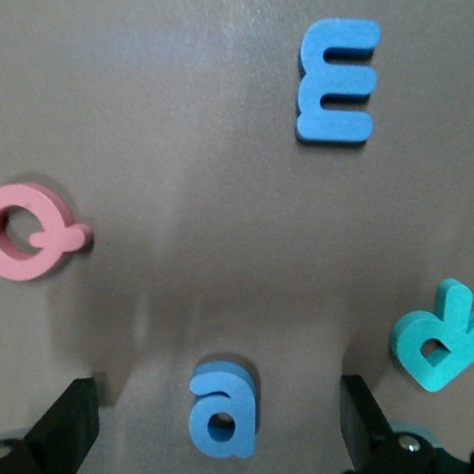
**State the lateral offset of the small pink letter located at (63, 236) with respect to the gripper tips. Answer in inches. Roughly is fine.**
2 inches to the left

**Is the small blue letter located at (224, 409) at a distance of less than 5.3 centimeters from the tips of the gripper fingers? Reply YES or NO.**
YES

